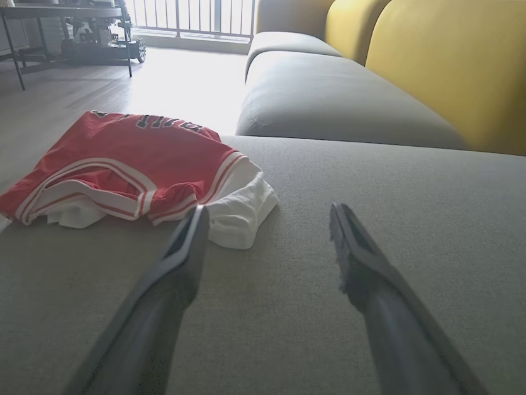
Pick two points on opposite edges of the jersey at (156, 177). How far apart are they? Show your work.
True size: about 27.1 cm
Edge pixels: (37, 163), (273, 191)
Apparent size = sqrt((273 - 37)^2 + (191 - 163)^2) = 238 px
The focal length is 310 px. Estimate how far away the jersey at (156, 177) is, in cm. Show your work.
Distance = focal length * true size / apparent size = 310 * 27.1 / 238 = 35.3 cm
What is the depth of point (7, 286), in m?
0.24
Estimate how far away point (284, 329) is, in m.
0.23
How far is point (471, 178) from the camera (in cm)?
42.9
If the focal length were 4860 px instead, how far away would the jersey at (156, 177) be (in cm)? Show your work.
Distance = focal length * true size / apparent size = 4860 * 27.1 / 238 = 553.4 cm
